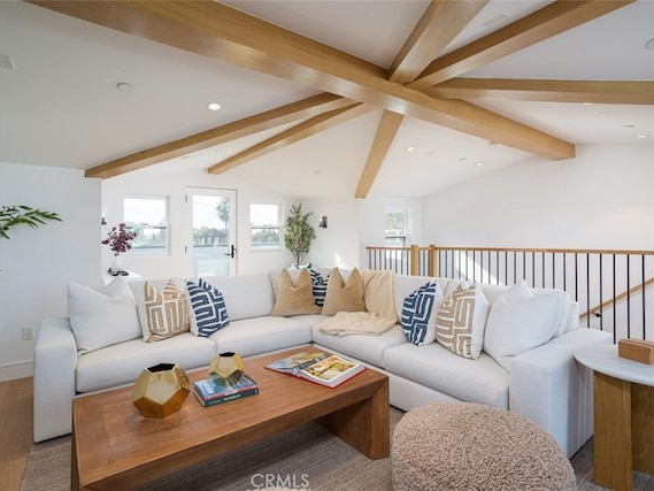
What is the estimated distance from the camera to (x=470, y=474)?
4.14 feet

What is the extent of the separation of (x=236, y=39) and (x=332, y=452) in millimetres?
2462

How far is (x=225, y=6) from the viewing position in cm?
204

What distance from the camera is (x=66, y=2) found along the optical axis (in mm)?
1631

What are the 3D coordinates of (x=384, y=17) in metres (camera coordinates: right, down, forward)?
(0.35, -1.38, 2.20)

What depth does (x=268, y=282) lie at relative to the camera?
3.76 meters

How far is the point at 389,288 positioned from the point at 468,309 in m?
0.94

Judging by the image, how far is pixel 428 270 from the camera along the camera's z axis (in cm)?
635

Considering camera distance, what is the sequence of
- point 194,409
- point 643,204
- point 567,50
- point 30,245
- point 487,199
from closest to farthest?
1. point 194,409
2. point 567,50
3. point 30,245
4. point 643,204
5. point 487,199

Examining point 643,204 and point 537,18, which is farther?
point 643,204

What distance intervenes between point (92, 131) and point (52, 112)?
37 cm

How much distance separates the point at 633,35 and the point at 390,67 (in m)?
1.53

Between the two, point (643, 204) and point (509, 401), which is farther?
point (643, 204)

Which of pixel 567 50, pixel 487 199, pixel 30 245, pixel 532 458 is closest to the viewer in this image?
pixel 532 458

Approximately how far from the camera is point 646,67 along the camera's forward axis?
2.56 metres

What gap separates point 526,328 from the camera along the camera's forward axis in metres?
2.22

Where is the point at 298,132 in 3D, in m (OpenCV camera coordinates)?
(-0.34, -1.33, 4.27)

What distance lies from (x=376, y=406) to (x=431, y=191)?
19.0 feet

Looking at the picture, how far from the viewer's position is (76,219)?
3.62 m

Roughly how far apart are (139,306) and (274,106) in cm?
212

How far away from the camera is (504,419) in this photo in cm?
156

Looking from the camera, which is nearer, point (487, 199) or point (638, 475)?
point (638, 475)

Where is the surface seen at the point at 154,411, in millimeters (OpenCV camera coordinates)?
(-784, 753, 1644)
